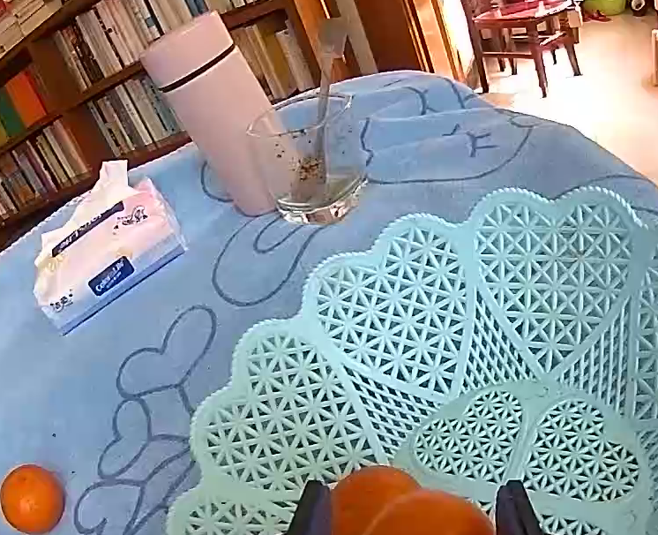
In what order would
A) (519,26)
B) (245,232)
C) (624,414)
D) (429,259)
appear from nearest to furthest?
(624,414)
(429,259)
(245,232)
(519,26)

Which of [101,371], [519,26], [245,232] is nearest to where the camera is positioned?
[101,371]

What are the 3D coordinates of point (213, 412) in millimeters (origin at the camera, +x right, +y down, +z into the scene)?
(-46, 55, 202)

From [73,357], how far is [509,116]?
0.370 metres

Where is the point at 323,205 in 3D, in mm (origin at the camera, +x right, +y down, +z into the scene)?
(-4, -43, 374)

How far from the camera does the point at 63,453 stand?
0.294m

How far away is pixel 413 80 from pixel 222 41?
0.673ft

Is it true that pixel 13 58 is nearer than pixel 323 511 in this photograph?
No

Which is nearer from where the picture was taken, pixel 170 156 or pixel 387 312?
pixel 387 312

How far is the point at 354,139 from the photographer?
374 mm

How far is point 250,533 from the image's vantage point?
0.179 metres

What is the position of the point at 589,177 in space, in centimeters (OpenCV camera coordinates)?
(14.3, -5.5, 27.8)

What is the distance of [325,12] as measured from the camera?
1.241 meters

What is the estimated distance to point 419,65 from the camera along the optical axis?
53.48 inches

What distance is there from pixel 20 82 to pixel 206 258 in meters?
1.662

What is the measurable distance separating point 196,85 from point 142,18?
1.181m

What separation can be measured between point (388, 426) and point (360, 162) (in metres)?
0.219

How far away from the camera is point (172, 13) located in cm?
128.3

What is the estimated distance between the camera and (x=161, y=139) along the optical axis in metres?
1.545

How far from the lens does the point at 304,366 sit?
22.5 centimetres

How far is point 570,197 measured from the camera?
197 mm

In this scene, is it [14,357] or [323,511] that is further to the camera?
[14,357]

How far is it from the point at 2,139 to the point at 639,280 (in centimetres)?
214.0
